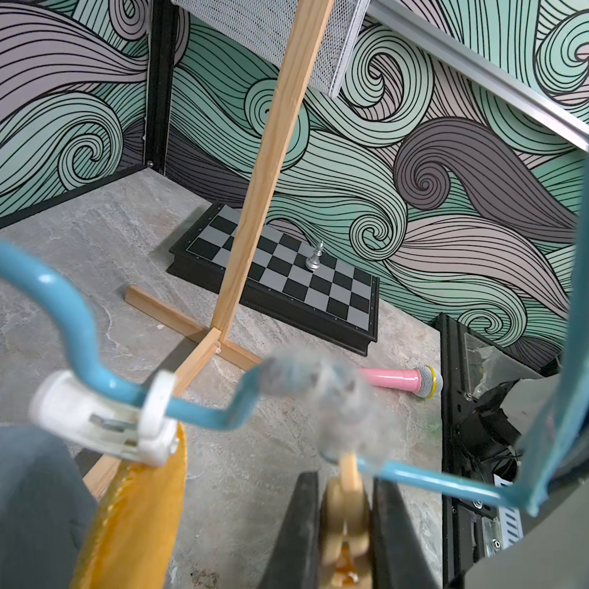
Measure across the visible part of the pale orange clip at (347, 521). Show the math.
Real span ≈ 1.1 cm
Edge pixels: (320, 521), (371, 521)
Apparent span = 371 - 320 = 51 px
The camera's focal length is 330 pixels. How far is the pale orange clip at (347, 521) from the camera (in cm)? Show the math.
Distance from the camera = focal length · real span / apparent span = 330 · 1.1 / 51 = 7.1 cm
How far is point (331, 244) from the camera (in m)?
0.776
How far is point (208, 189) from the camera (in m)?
0.761
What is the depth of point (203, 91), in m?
0.652
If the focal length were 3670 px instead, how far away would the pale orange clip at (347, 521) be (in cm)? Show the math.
Distance from the camera = focal length · real span / apparent span = 3670 · 1.1 / 51 = 79.2 cm
